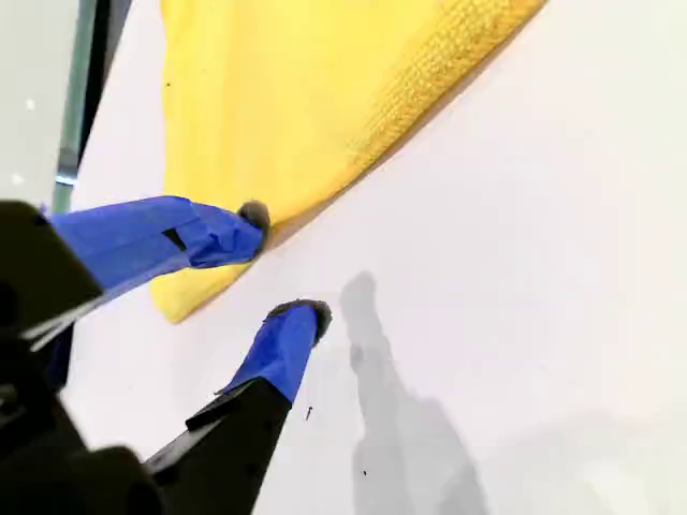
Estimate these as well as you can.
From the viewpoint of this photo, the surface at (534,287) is 0.116 m away.
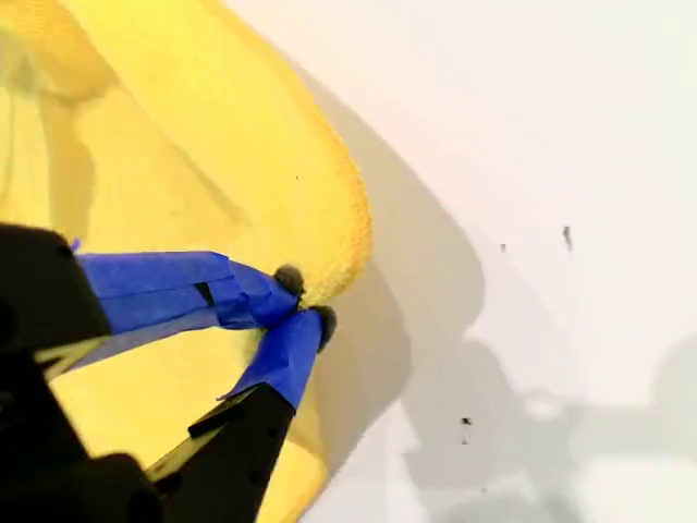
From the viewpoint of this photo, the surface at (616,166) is 0.184 m away.
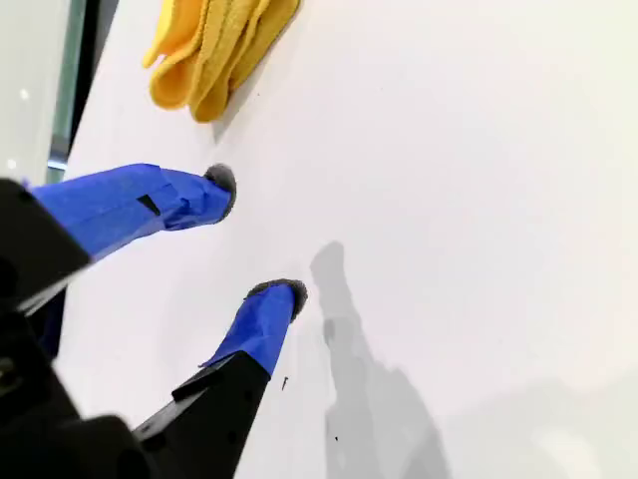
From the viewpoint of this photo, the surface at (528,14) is 0.119 m away.
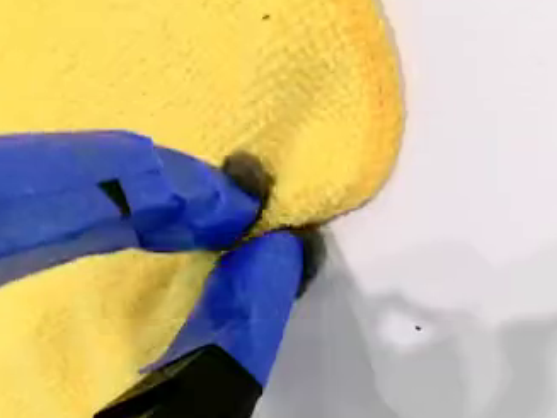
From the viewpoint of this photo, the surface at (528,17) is 0.119 m away.
